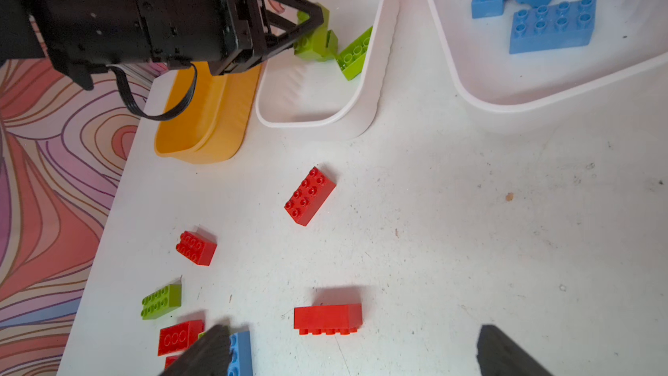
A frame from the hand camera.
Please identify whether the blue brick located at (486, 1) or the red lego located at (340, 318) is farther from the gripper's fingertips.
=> The blue brick.
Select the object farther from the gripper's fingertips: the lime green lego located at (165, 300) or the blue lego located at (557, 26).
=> The lime green lego.
